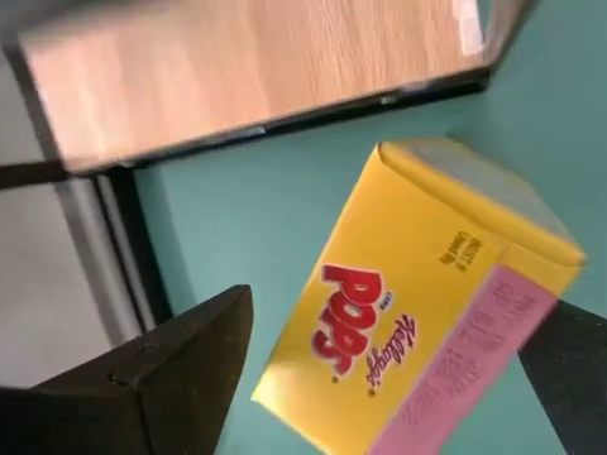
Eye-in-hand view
- How far must the arm move sideways so the gripper is aligned with the box @ <440, 333>? Reply in plain English.
- The side-to-side move that centers the gripper on the box @ <440, 333> is 0.9 cm right.
